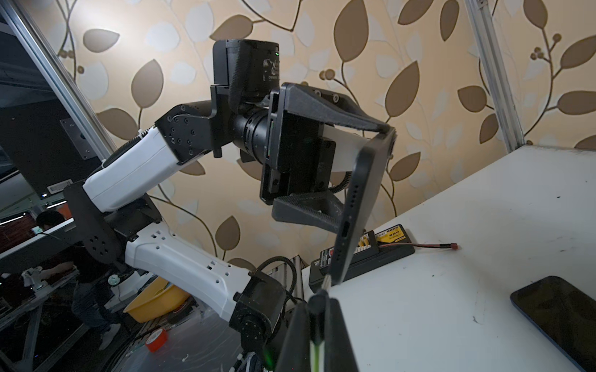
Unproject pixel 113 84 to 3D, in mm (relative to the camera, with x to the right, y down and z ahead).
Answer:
(-482, -251, 659)

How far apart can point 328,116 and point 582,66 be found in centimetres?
67.4

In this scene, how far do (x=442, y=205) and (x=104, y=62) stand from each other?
928mm

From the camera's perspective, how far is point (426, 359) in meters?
0.33

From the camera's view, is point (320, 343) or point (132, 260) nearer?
point (320, 343)

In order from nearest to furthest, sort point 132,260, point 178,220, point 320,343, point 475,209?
1. point 320,343
2. point 132,260
3. point 475,209
4. point 178,220

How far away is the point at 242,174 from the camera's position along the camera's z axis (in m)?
0.71

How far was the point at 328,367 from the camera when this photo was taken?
6.6cm

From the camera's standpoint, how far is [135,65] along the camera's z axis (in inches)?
25.48

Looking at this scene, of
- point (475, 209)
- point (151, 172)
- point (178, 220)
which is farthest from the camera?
point (178, 220)

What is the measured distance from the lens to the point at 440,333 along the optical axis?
0.34 meters

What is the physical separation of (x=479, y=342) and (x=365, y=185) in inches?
13.37

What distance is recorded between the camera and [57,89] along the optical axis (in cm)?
64.6

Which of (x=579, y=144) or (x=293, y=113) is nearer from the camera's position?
(x=293, y=113)

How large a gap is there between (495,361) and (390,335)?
13.5cm

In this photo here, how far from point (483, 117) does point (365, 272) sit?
556 mm

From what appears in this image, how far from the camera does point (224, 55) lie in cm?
26.2

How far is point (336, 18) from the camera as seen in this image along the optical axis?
2.022 feet

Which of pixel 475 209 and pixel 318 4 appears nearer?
pixel 475 209

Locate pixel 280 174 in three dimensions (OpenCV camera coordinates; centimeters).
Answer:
(-1.5, -1.0, 23.1)

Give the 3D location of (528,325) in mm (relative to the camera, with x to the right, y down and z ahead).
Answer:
(288, 162, 293)

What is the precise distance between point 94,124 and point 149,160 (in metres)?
0.51

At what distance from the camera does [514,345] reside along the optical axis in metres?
0.28
